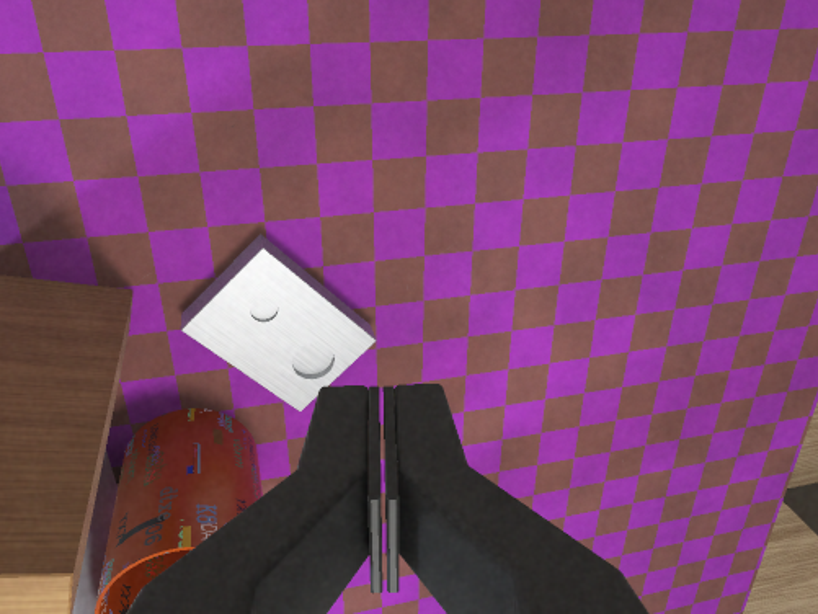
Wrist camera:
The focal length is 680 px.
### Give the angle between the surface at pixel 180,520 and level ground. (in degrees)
89 deg

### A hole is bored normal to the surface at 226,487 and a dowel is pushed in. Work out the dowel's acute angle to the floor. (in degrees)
1 deg

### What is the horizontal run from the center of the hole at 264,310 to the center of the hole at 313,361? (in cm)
5.2 cm

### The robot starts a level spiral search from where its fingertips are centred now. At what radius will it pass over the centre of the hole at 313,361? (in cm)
16.8 cm

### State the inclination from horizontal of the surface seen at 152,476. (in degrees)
89 deg

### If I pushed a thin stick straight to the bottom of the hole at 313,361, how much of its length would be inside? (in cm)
0.6 cm

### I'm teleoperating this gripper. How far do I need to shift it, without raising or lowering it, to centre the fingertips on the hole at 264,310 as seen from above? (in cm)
12.5 cm

